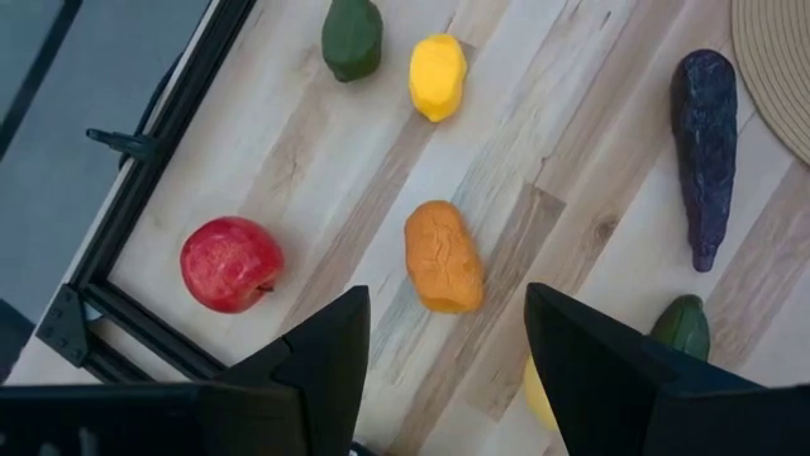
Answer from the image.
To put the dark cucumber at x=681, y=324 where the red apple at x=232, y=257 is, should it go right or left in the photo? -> left
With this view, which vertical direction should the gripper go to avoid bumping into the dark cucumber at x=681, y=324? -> up
